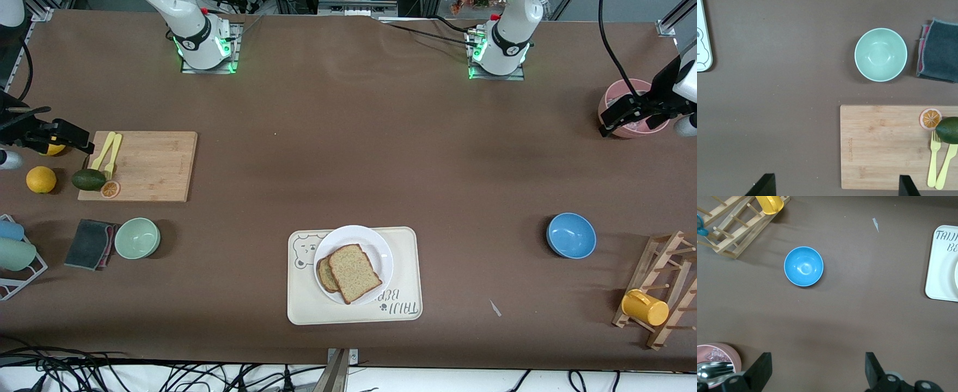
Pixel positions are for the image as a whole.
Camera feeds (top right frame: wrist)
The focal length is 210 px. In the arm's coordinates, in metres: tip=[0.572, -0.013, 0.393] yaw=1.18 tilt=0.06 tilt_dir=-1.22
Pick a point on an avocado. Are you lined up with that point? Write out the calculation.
Avocado: at (954, 130)
Where the gripper would land: (854, 102)
Offset right in the picture ≈ 0.235 m
Offset up in the picture ≈ -0.056 m
Picture right, in the arm's axes = (cos(yaw), sin(yaw)) = (cos(1.18), sin(1.18)) = (0.381, 0.925)
Picture up, in the arm's axes = (-sin(yaw), cos(yaw)) = (-0.925, 0.381)
Move = offset right · picture right + offset up · picture up = 0.235 · (0.381, 0.925) + (-0.056) · (-0.925, 0.381) = (0.141, 0.196) m
Goal = tip + move = (0.572, -0.013) + (0.141, 0.196) = (0.713, 0.183) m
Distance to move = √(0.141² + 0.196²) = 0.241 m
Lined up (within 0.02 m)? 0.241 ≥ 0.02, so no
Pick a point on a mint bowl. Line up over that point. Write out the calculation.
Mint bowl: at (880, 53)
Where the gripper would land: (854, 102)
Offset right in the picture ≈ 0.066 m
Offset up in the picture ≈ 0.123 m
Picture right, in the arm's axes = (cos(yaw), sin(yaw)) = (cos(1.18), sin(1.18)) = (0.381, 0.925)
Picture up, in the arm's axes = (-sin(yaw), cos(yaw)) = (-0.925, 0.381)
Move = offset right · picture right + offset up · picture up = 0.066 · (0.381, 0.925) + 0.123 · (-0.925, 0.381) = (-0.089, 0.108) m
Goal = tip + move = (0.572, -0.013) + (-0.089, 0.108) = (0.483, 0.095) m
Distance to move = √((-0.089)² + 0.108²) = 0.140 m
Already lined up (within 0.02 m)? 0.140 ≥ 0.02, so no
